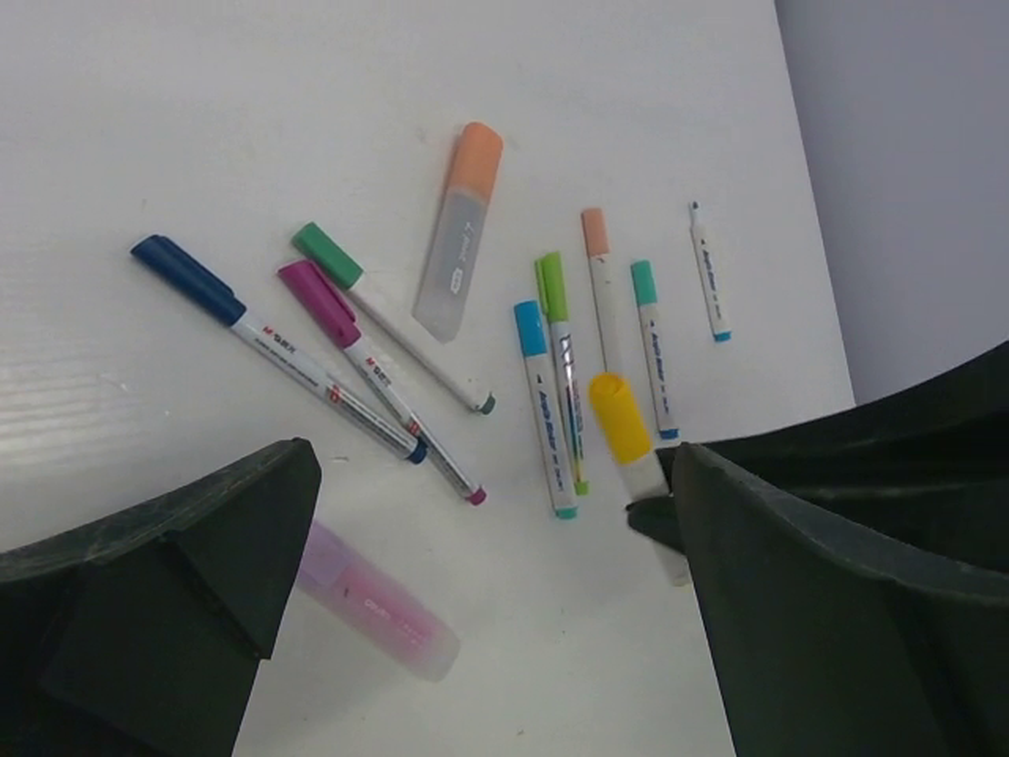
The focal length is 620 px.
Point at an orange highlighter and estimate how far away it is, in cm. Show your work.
Pixel: (443, 292)
Endpoints: (437, 226), (479, 237)
Apparent size = √((479 − 437)² + (237 − 226)²) = 43 px
Physical size ≈ 2.2 cm
Depth = focal length × physical size / apparent size = 620 × 2.2 / 43 = 31.7 cm
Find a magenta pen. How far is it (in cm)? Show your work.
Pixel: (338, 576)
Endpoints: (357, 628), (394, 579)
Apparent size = √((394 − 357)² + (628 − 579)²) = 61 px
Physical size ≈ 2.4 cm
Depth = focal length × physical size / apparent size = 620 × 2.4 / 61 = 24.4 cm
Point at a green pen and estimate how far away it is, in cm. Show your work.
Pixel: (547, 267)
Endpoints: (547, 256), (581, 494)
Apparent size = √((581 − 547)² + (494 − 256)²) = 240 px
Physical size ≈ 13.7 cm
Depth = focal length × physical size / apparent size = 620 × 13.7 / 240 = 35.4 cm
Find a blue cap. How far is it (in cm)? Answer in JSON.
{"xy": [160, 253], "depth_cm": 21.7}
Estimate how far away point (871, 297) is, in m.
0.681
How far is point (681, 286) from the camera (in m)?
0.459
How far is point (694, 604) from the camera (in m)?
0.420
